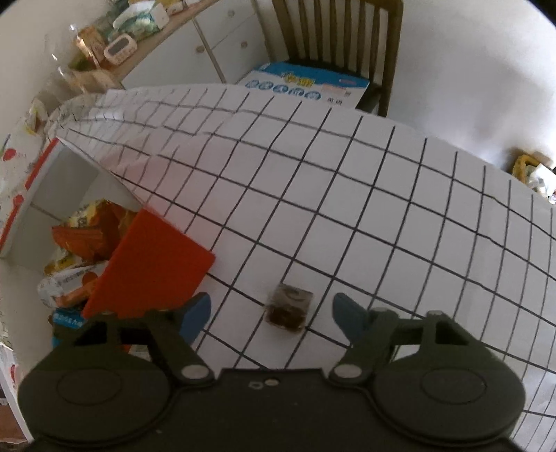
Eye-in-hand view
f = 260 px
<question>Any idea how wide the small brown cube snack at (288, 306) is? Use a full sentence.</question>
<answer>The small brown cube snack at (288, 306) is roughly 3 cm across.</answer>
